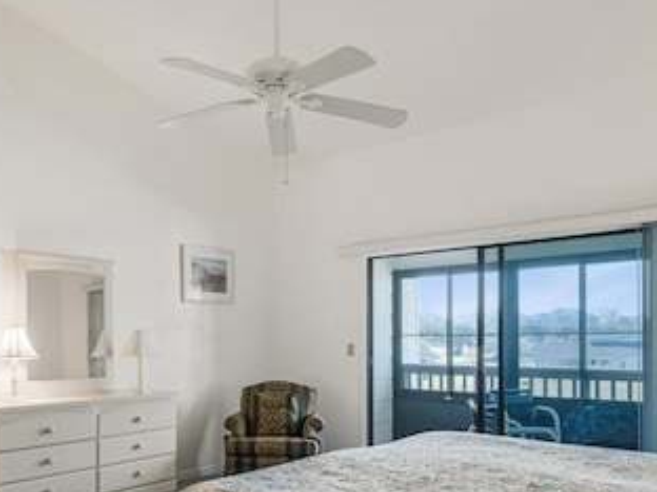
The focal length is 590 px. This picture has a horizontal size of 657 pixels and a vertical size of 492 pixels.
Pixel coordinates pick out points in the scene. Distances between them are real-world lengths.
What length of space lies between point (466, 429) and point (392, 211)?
1891 mm

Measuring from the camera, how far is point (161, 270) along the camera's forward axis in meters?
4.77

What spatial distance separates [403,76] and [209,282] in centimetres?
232

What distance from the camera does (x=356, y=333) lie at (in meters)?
5.16

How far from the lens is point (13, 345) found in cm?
355

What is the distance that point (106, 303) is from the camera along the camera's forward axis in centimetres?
431

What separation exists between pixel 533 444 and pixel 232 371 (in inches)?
120

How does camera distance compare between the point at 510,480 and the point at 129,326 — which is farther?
the point at 129,326

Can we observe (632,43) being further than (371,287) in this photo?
No

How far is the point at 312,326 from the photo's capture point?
5460 mm

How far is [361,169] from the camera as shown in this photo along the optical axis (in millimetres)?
5358

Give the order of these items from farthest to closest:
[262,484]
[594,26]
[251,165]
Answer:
[251,165] → [594,26] → [262,484]

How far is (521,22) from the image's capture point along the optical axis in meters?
3.62

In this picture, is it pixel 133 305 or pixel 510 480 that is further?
pixel 133 305

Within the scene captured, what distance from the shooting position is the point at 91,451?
11.9ft

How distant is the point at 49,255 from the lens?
4.01 meters

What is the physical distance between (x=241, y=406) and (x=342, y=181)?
2205 mm

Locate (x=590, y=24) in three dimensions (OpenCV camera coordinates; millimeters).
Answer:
(1422, -1194, 3614)

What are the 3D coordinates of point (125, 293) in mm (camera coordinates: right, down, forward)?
(-1614, 382, 4484)

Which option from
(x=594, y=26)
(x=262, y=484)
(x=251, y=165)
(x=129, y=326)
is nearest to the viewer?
(x=262, y=484)

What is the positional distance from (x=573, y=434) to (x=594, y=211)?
158 cm

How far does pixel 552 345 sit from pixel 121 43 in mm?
3780

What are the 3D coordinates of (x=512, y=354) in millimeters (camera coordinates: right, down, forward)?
(1364, 840, 4509)
